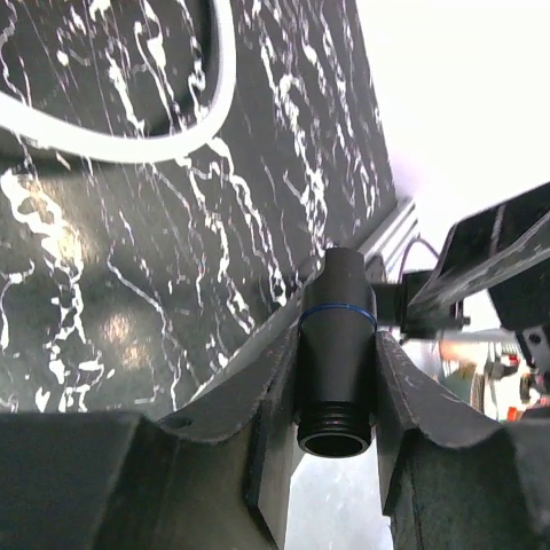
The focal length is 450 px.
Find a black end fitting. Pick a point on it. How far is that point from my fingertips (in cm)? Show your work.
Where the fingertips would meet: at (333, 337), depth ≈ 14.9 cm
Black end fitting: at (336, 348), depth ≈ 12.7 cm
Forward = object depth − fingertip depth = 12.7 − 14.9 = -2.2 cm
Right of the fingertips ≈ 0.1 cm
Down from the fingertips ≈ 0.0 cm
Straight-line distance = √(forward² + right² + down²) = √((-2.2)² + 0.1² + 0.0²) = 2.2 cm
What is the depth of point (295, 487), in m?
0.485
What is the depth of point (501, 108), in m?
0.705
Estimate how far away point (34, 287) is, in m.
0.259
